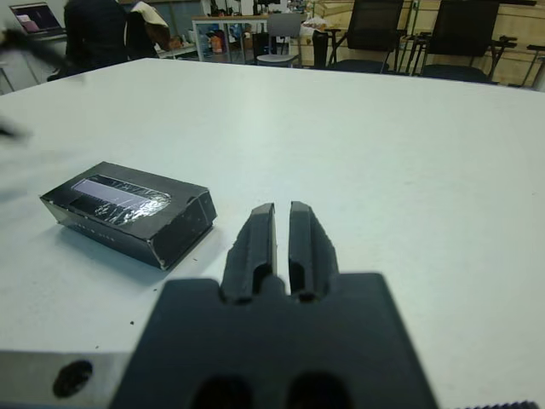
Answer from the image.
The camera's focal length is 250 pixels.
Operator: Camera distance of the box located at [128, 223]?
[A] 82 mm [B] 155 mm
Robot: B
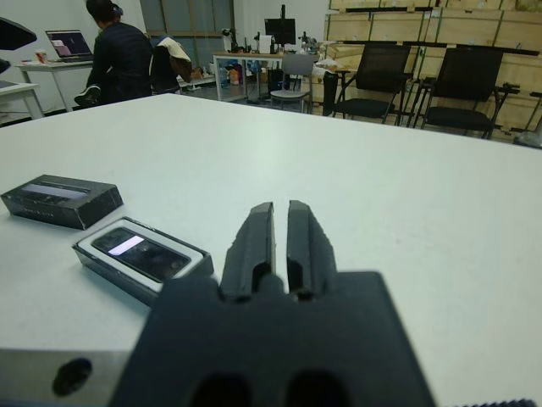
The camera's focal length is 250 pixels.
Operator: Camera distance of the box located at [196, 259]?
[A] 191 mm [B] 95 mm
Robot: A
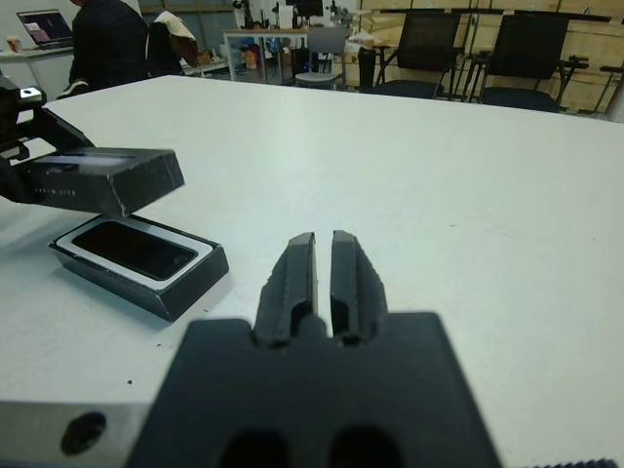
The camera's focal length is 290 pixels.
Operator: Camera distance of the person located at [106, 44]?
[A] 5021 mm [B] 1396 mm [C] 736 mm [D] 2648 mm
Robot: B
